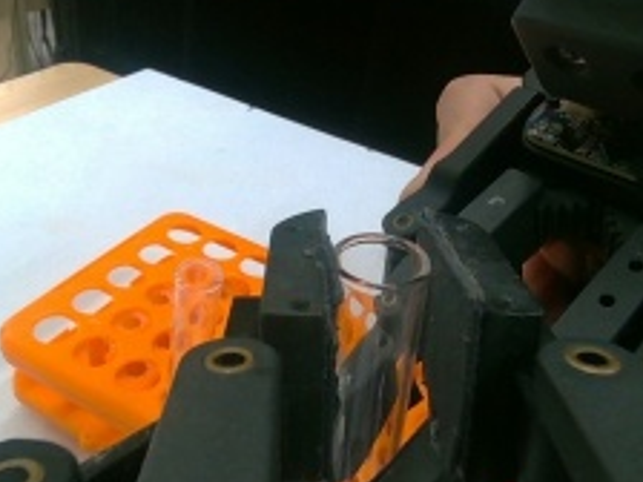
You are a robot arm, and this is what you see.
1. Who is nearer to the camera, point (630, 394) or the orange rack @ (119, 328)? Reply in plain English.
Between point (630, 394) and the orange rack @ (119, 328), the one closer to the camera is point (630, 394).
